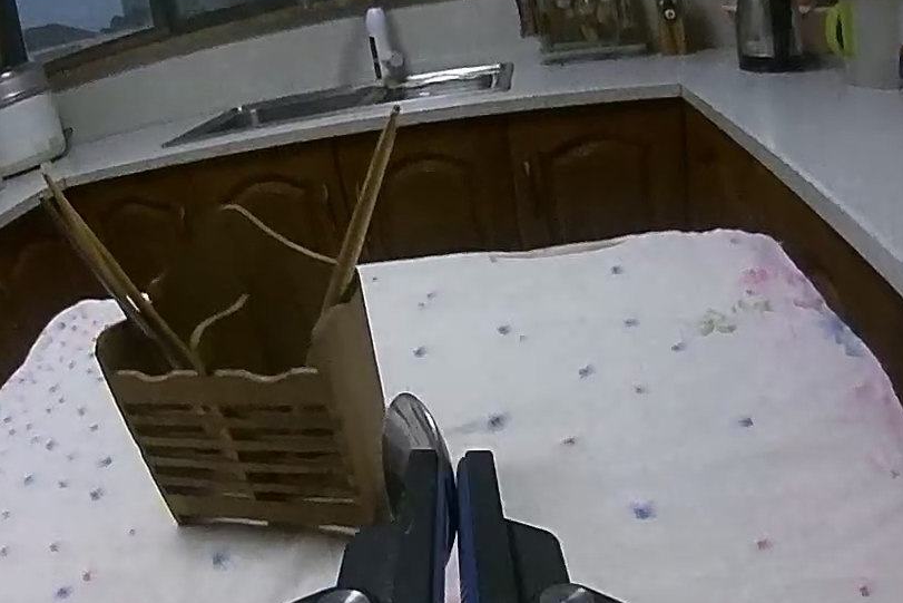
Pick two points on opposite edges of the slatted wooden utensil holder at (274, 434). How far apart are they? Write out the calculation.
True span ≈ 17.9 cm
Opposite edges: (208, 215), (268, 523)
Span in pixels = √((268 - 208)² + (523 - 215)²) = 314 px
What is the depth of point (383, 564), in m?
0.090
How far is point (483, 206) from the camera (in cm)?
134.2
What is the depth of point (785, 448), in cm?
35.8
